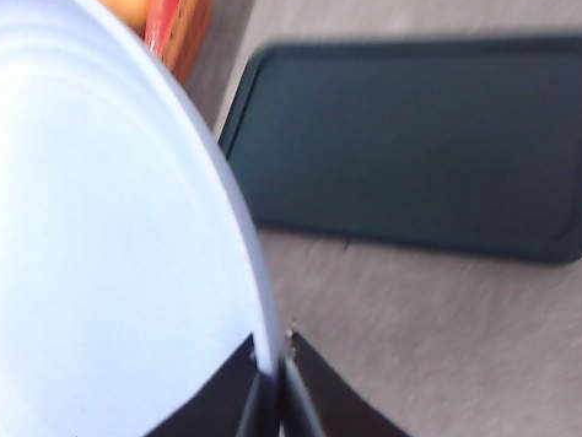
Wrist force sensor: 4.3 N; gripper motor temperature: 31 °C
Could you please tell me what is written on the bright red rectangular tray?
The rectangular tray-like item is actually very dark, not bright red, and I can't see any writing on it.
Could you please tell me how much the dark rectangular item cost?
I'm sorry, but the photo can't tell me what the dark rectangular item cost.
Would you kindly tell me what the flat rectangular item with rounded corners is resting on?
It is resting on a grey surface.
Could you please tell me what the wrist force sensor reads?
The wrist force sensor reads 4.3 N.
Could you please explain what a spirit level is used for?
A spirit level is used to check whether a surface is perfectly horizontal or vertical.
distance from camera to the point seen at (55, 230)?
Around 186 mm.
